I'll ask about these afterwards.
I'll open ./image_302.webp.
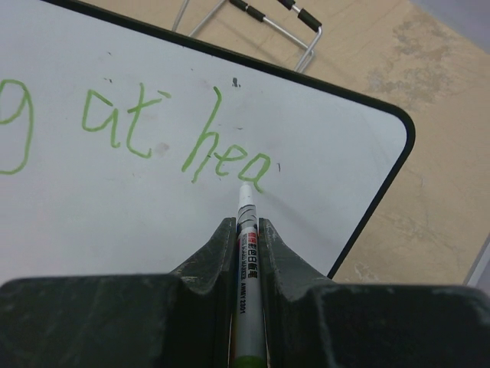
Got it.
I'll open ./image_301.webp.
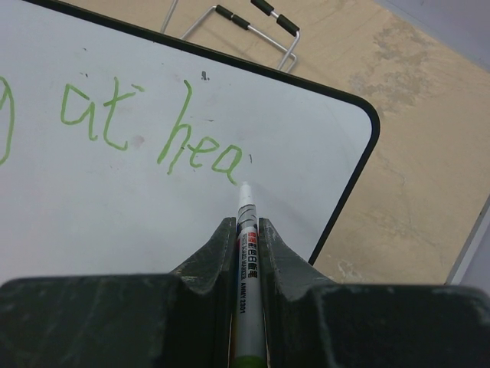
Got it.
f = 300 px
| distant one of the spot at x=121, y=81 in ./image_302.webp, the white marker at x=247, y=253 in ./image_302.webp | the spot at x=121, y=81 in ./image_302.webp |
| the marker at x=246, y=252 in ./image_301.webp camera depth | 4.5 inches |
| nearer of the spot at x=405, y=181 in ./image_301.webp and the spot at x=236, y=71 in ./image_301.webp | the spot at x=236, y=71 in ./image_301.webp |
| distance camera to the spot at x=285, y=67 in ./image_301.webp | 16.8 inches |
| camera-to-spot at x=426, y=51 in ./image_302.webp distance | 16.9 inches |
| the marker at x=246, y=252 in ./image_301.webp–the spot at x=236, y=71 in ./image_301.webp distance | 4.9 inches |
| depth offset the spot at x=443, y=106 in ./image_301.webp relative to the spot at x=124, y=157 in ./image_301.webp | 8.3 inches |
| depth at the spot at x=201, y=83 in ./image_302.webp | 7.1 inches |
